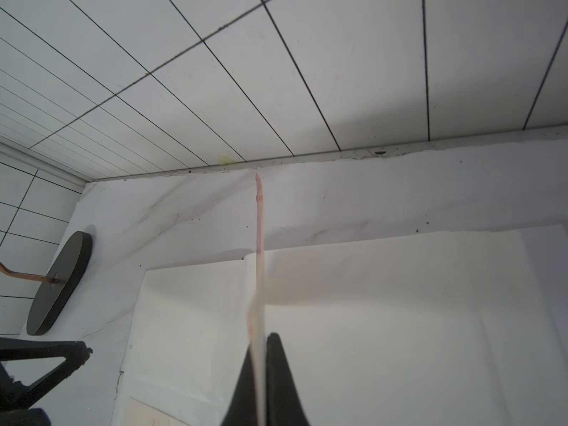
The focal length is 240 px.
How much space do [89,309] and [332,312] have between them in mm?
429

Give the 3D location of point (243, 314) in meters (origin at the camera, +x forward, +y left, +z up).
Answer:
(0.223, 0.039, -0.089)

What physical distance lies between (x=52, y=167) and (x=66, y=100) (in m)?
0.436

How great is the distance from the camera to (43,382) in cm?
17.0

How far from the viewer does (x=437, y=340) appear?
154 mm

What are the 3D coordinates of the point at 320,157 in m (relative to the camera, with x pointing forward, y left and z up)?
(0.261, -0.037, 0.055)

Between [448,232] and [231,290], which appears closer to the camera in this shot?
[448,232]

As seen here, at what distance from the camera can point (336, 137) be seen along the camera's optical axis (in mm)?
242

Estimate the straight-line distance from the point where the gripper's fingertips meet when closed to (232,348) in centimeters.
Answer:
14.4

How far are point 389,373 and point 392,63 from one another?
18.6 centimetres

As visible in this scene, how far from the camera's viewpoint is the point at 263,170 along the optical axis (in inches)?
11.16

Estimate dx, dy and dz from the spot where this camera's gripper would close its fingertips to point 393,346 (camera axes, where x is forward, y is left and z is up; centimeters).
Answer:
(6.8, -7.9, -3.1)

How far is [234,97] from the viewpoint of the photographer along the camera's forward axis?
0.726 ft

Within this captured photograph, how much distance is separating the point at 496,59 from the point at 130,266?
1.499 feet

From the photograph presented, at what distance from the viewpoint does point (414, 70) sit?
162mm

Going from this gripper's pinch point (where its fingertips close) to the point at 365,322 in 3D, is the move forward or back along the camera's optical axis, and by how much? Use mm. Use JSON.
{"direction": "forward", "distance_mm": 80}

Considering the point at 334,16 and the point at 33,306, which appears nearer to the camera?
the point at 334,16

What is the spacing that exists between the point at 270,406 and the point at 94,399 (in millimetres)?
392

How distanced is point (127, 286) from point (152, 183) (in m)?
0.173

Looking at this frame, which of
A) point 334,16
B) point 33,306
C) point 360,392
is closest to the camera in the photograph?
point 334,16

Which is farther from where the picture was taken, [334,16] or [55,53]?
[55,53]

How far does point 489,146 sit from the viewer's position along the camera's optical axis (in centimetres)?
18.2

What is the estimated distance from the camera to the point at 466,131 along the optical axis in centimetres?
19.6

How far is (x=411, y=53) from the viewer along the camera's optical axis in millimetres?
153

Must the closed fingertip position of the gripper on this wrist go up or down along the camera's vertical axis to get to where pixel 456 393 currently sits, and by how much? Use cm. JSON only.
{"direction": "down", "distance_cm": 4.4}

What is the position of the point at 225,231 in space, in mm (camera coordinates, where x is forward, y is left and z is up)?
(284, 73, -22)

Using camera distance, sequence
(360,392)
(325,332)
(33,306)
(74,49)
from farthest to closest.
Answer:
(33,306)
(74,49)
(325,332)
(360,392)
